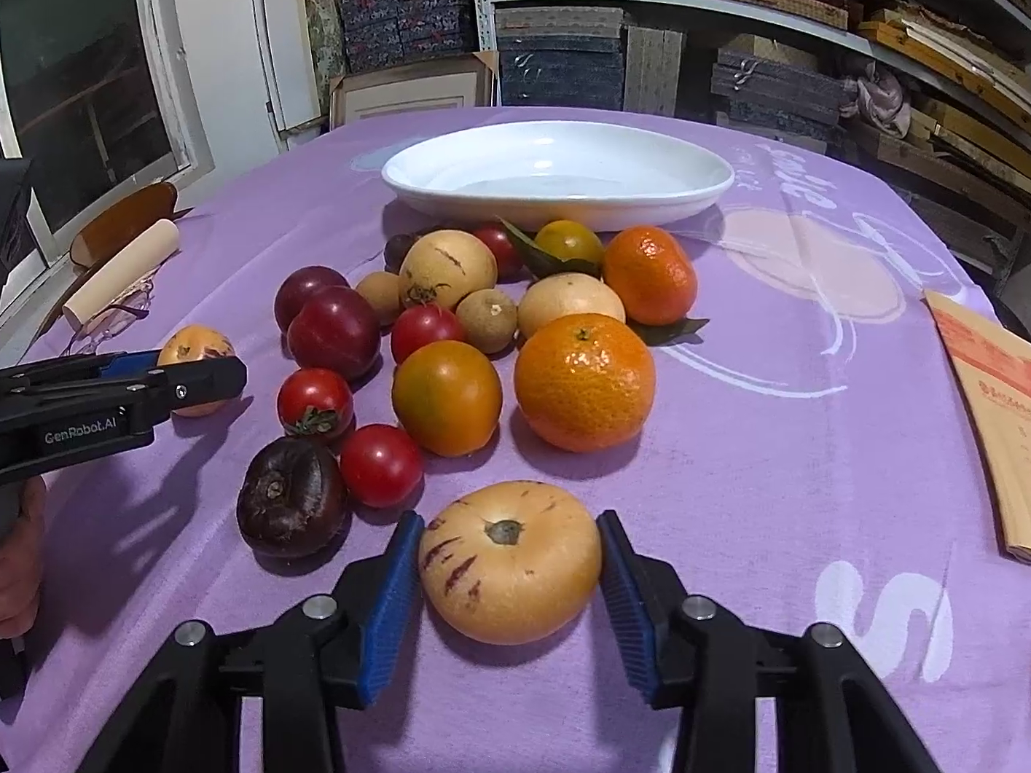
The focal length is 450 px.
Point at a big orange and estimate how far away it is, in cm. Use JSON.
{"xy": [585, 374], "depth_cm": 13.3}
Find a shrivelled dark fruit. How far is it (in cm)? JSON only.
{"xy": [293, 499], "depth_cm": 12.6}
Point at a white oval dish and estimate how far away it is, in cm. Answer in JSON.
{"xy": [609, 177], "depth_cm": 32.6}
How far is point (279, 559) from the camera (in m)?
0.135
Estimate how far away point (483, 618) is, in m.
0.094
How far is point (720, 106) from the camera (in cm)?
97.7
